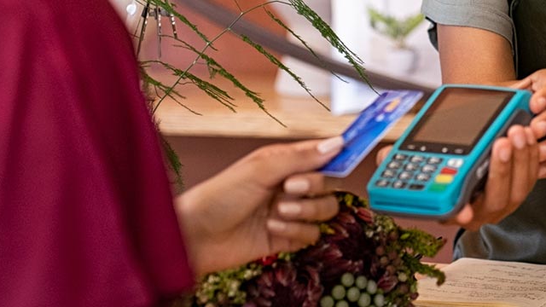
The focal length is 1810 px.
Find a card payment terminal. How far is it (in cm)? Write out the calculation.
Location: (445, 150)
Opposite edges: (381, 211), (515, 89)
Apparent size = sqrt((515 - 381)^2 + (211 - 89)^2) = 181 px
True size: about 13.0 cm
Depth = focal length * true size / apparent size = 1810 * 13.0 / 181 = 130.0 cm
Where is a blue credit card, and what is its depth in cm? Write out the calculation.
Location: (370, 130)
Opposite edges: (327, 175), (407, 90)
Apparent size = sqrt((407 - 327)^2 + (175 - 90)^2) = 117 px
True size: about 8.2 cm
Depth = focal length * true size / apparent size = 1810 * 8.2 / 117 = 126.9 cm
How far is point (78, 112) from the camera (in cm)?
103.1
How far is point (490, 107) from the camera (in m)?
1.343
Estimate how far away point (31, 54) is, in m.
1.028
